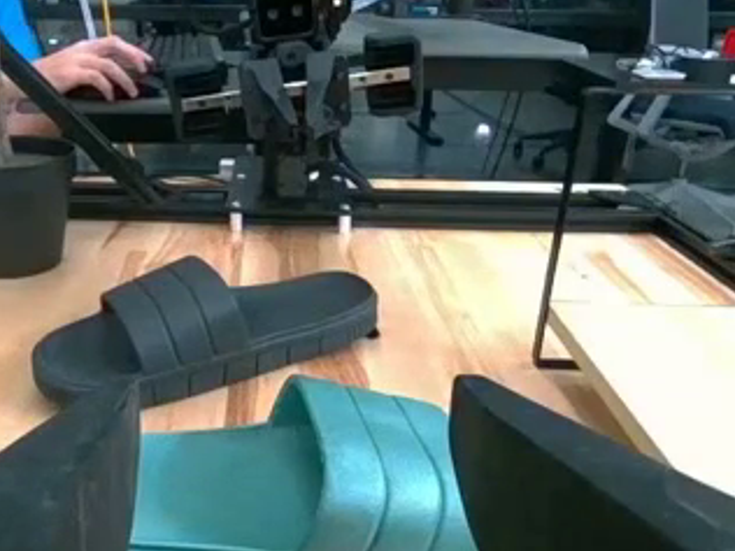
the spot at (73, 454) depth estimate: 72 millimeters
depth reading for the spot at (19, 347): 480 millimeters
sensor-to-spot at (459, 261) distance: 699 millimeters
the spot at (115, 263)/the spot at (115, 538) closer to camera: the spot at (115, 538)
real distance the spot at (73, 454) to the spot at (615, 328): 445 millimeters
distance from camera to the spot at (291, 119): 555 millimeters
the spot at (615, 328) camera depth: 482 millimeters
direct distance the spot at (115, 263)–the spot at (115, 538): 584 millimeters
